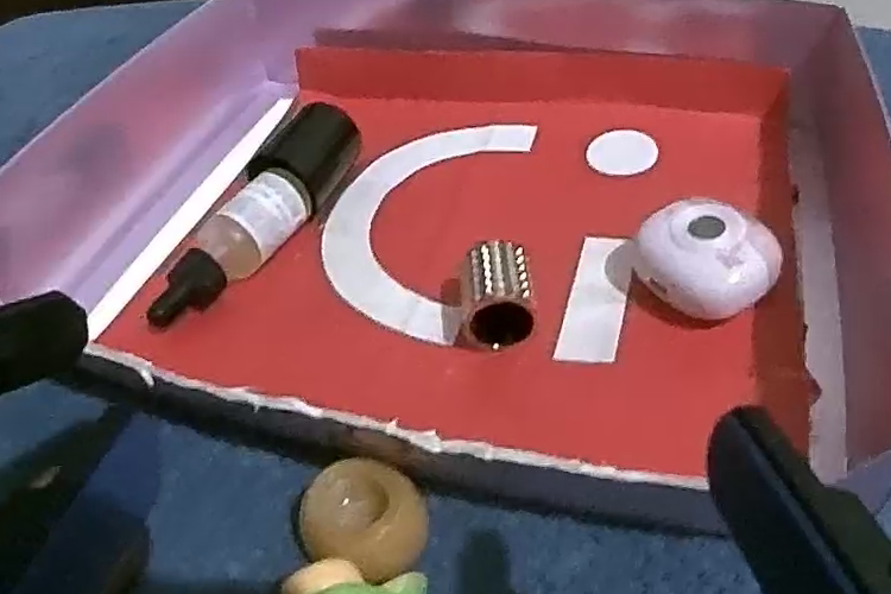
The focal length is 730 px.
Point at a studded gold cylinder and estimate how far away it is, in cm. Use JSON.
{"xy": [497, 286], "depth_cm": 23.6}
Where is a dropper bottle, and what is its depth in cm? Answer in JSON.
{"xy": [311, 152], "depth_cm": 30.4}
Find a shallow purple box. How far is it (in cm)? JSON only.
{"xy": [114, 184], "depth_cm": 31.6}
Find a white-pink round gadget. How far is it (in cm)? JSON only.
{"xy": [708, 259], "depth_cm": 22.8}
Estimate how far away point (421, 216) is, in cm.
30.8
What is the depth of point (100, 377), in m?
0.253
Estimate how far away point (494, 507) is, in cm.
19.9
